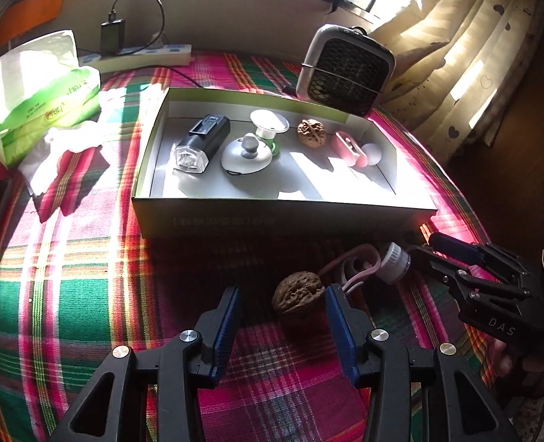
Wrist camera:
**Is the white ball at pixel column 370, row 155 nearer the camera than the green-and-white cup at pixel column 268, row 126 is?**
no

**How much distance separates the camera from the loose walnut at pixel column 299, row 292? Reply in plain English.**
About 11.4 cm from the camera.

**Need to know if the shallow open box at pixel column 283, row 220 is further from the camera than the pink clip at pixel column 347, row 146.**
no

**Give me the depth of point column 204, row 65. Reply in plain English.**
About 33.4 cm from the camera.

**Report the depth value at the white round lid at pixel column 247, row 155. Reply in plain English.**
Somewhere near 16.8 cm.

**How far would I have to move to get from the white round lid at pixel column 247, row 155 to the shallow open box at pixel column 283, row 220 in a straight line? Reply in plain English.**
I'd say 6.1 cm.

